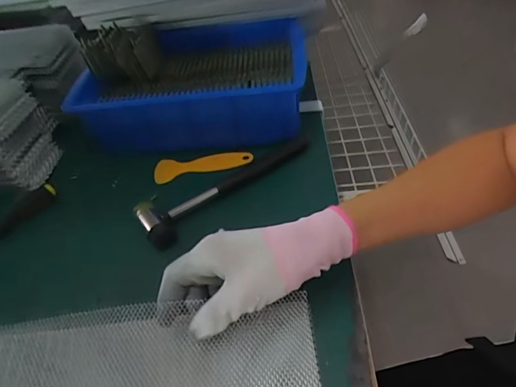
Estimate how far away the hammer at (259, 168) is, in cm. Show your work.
Edge pixels: (137, 218), (307, 146)
Real size across the line of sight ≈ 21.9 cm
Apparent size = √((307 - 137)² + (218 - 146)²) = 185 px
Focal length ≈ 390 px
Depth = focal length × real size / apparent size = 390 × 21.9 / 185 = 46.2 cm
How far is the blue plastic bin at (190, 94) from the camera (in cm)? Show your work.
Edge pixels: (64, 101), (305, 80)
Real size across the line of sight ≈ 35.0 cm
Apparent size = √((305 - 64)² + (101 - 80)²) = 242 px
Depth = focal length × real size / apparent size = 390 × 35.0 / 242 = 56.4 cm
